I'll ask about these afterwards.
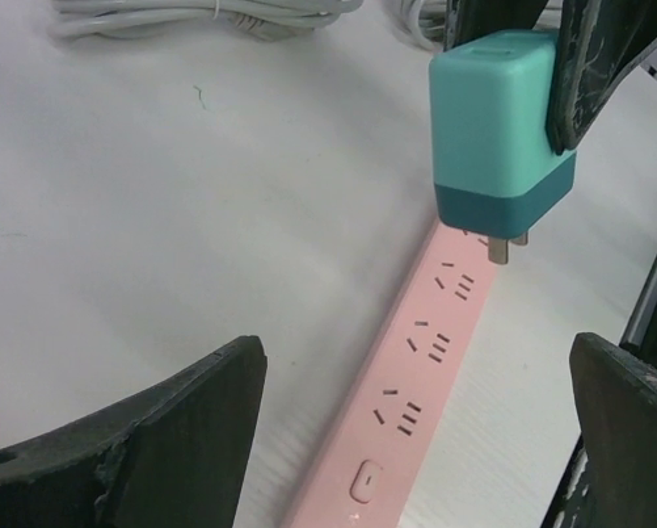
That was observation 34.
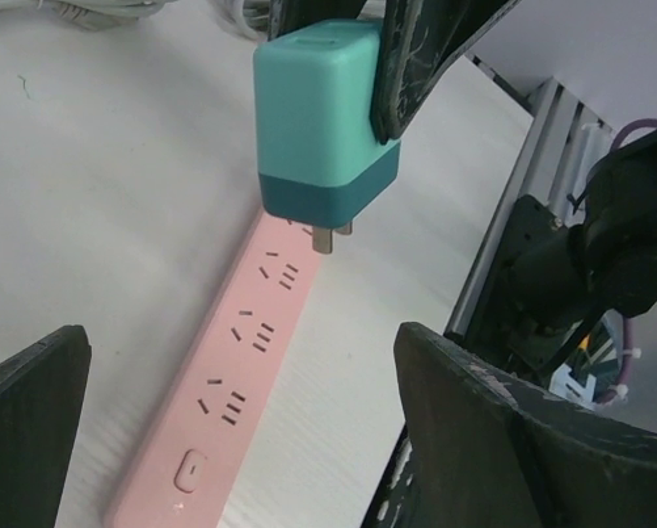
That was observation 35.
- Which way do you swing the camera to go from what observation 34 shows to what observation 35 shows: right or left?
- Right
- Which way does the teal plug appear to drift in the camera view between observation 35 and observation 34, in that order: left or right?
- Right
